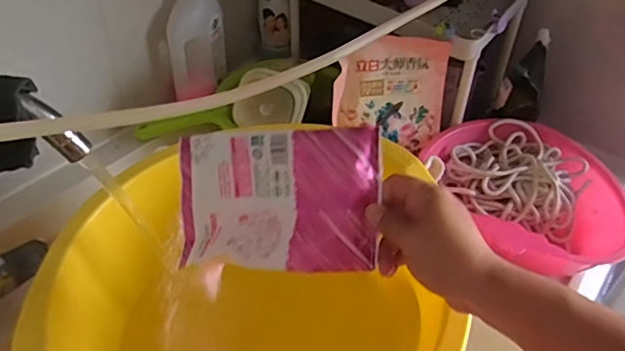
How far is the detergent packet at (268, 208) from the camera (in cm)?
44.0
